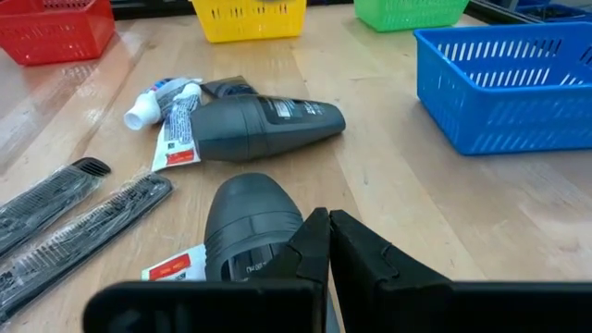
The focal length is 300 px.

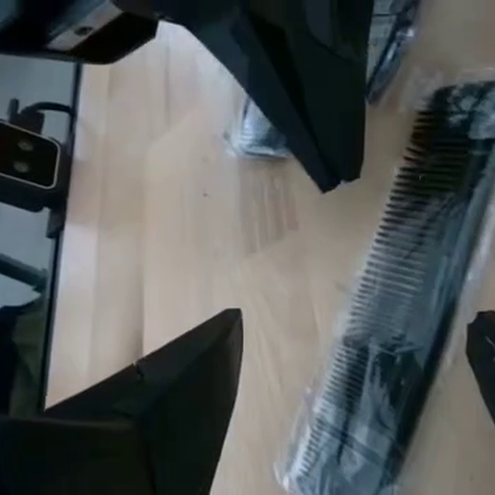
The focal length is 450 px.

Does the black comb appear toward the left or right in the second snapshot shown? Right.
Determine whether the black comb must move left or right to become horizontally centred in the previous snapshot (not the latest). Right.
